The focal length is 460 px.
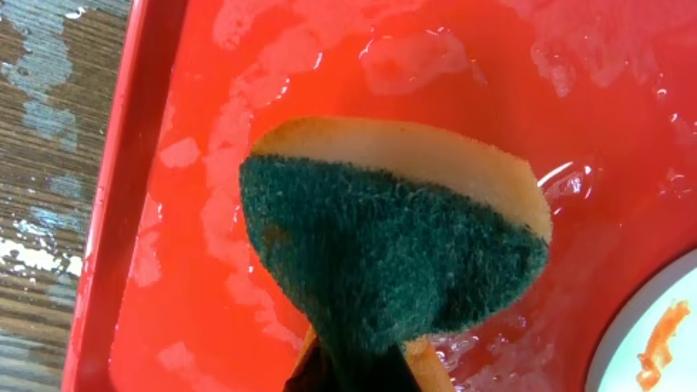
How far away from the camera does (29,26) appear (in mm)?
145

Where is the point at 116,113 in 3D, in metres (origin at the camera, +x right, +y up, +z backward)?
(-0.072, 0.026, -0.144)

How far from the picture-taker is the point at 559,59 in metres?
0.186

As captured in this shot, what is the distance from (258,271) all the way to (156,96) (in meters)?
0.078

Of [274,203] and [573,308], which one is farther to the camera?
[573,308]

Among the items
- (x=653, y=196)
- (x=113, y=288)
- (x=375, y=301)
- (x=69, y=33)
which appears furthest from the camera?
(x=653, y=196)

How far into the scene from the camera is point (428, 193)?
70 mm

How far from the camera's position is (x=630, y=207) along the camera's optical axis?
221 mm

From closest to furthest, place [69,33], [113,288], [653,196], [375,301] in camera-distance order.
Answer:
1. [375,301]
2. [69,33]
3. [113,288]
4. [653,196]

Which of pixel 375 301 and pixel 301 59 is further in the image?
pixel 301 59

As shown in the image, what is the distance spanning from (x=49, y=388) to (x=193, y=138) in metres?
0.123

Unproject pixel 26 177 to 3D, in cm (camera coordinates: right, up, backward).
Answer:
(-11.1, 0.6, -16.0)

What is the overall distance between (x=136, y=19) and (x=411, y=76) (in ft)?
0.311

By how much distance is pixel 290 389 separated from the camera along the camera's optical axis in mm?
71

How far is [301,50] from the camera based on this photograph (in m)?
0.163

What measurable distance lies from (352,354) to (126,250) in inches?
5.07

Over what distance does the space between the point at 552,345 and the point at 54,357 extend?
23.4 cm

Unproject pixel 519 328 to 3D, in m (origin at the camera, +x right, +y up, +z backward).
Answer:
(0.087, -0.067, -0.233)

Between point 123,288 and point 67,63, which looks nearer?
point 67,63

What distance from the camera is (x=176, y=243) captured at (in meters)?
0.178

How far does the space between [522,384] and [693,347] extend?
10.4 cm

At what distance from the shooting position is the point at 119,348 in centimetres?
18.7

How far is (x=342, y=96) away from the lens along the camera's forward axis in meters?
0.172
